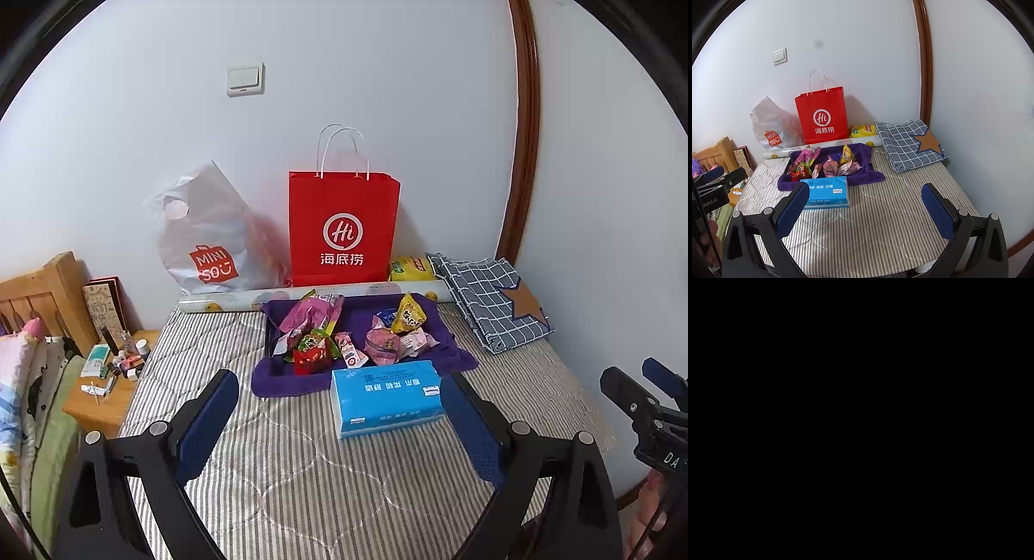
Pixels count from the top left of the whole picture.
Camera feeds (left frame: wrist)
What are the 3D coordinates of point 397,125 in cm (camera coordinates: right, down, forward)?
(14.4, -43.4, 54.4)

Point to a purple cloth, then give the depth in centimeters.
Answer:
(275, 383), 36.8 centimeters

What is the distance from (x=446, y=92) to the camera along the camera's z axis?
495mm

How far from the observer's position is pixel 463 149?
23.40 inches

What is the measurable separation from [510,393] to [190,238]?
677 millimetres

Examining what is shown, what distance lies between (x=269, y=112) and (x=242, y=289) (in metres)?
0.419

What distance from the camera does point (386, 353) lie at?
424 millimetres

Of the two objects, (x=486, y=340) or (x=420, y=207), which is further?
(x=420, y=207)

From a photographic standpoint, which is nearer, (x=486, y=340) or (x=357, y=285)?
(x=486, y=340)

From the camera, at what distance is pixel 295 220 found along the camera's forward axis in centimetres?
52.7

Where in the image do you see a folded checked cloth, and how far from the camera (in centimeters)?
(490,298), 58.9 centimeters

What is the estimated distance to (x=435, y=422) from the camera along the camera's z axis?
353 mm

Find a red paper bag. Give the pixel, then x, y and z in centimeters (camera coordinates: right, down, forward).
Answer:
(343,228), at (0.8, -15.0, 54.8)

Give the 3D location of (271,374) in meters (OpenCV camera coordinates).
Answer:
(-0.103, 0.111, 0.379)

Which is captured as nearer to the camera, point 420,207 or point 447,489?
point 447,489

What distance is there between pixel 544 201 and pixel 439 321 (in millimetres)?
534

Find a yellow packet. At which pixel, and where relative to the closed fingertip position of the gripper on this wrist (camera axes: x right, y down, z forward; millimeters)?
(407, 318), offset (125, -1, 346)

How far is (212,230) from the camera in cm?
45.0

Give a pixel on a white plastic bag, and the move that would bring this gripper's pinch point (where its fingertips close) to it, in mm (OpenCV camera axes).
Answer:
(207,241), offset (-262, -148, 335)

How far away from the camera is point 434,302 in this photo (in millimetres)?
574

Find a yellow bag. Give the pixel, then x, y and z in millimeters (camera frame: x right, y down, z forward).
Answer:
(410, 268), at (185, -80, 668)

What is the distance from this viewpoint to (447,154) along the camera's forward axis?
23.57 inches

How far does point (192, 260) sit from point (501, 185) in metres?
0.886
